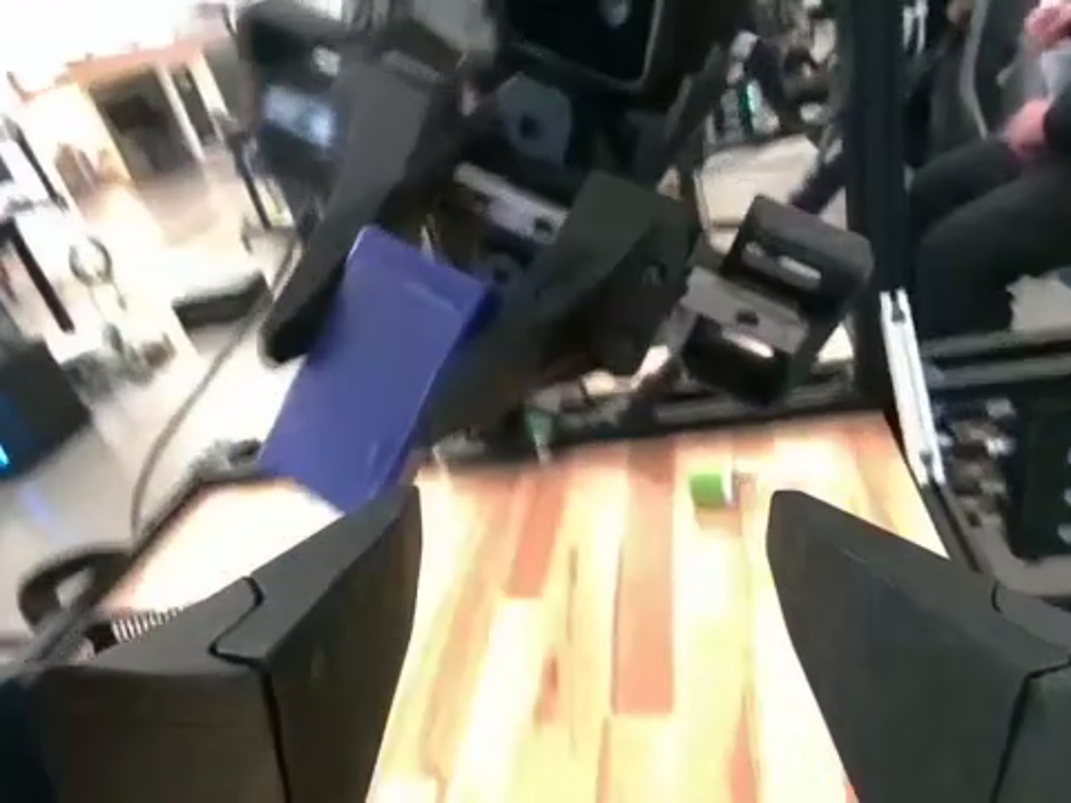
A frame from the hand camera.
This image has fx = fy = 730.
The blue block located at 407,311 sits 6 inches from the camera.
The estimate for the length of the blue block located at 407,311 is 2 inches.
